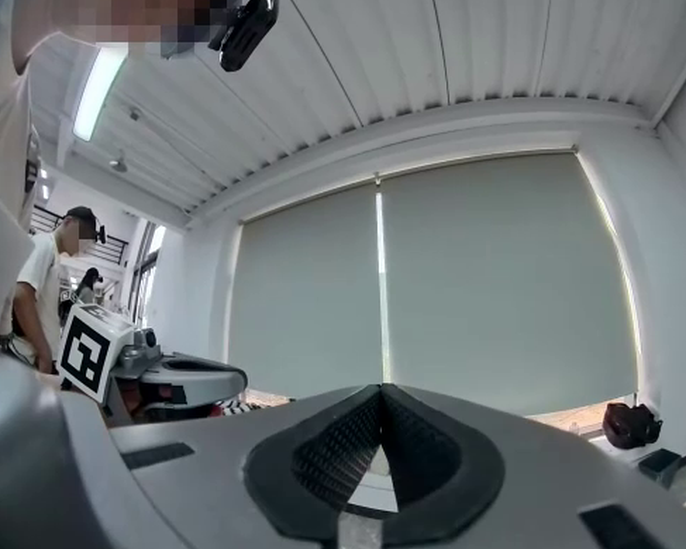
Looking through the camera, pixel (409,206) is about 1.60 m away.
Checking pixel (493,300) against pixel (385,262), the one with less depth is pixel (493,300).
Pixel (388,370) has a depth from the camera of 1.36 m.
